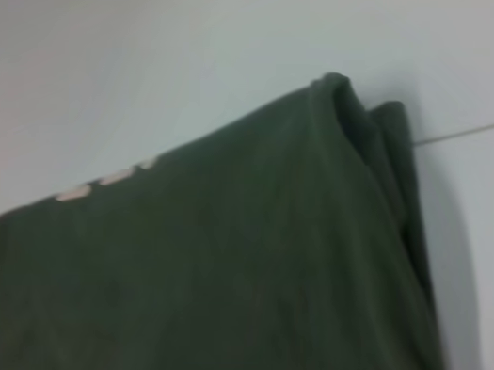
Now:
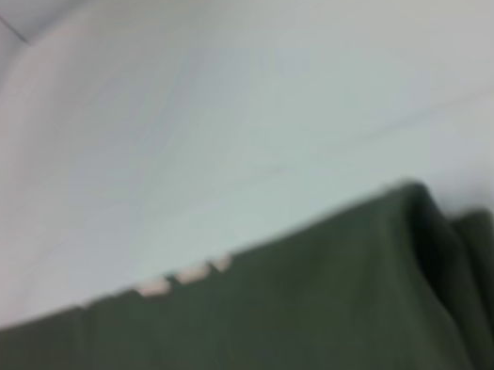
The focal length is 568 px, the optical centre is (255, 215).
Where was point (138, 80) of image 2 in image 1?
[56, 75]
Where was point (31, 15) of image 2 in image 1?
out of view
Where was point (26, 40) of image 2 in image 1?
out of view
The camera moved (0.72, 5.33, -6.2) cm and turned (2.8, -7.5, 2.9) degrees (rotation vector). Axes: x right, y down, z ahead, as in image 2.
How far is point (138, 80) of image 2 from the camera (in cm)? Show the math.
In image 1: (56, 75)
Lens distortion: small
Corrected for the turn = (56, 75) rotated by (-2.8, 7.5, -2.9) degrees = (132, 117)
Shift in y = 117 - 80 = 37 px
Pixels from centre = 117 - 215 = -98 px
Depth = (focal length * move down - pixels from centre * move ahead) / shift = (568 * 5.33 - (-98) * (-6.2)) / 37 = (3027.44 - 607.6) / 37 = 2419.84 / 37 = 65.4 cm
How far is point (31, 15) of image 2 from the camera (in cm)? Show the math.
In image 1: out of view, so can't triangulate
Depth ≈ 107.6 cm
